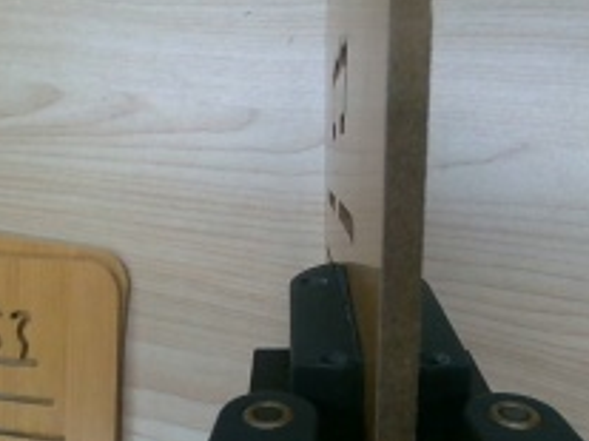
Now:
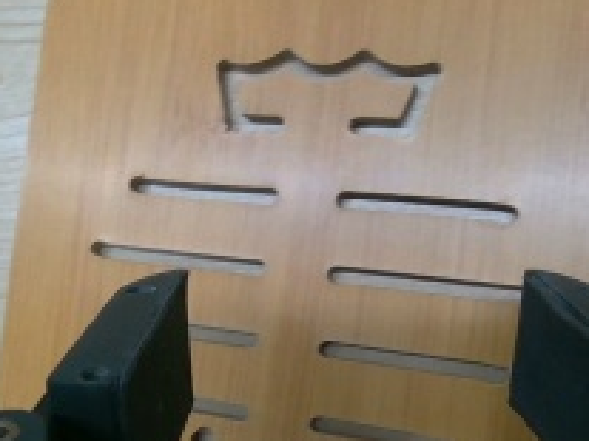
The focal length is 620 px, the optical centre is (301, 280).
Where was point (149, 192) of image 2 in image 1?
hidden
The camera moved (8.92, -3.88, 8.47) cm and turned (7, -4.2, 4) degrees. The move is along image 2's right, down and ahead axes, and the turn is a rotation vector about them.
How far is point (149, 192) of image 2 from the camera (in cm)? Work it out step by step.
Match in image 1: hidden, so can't triangulate
Depth by eye ≈ 14.3 cm
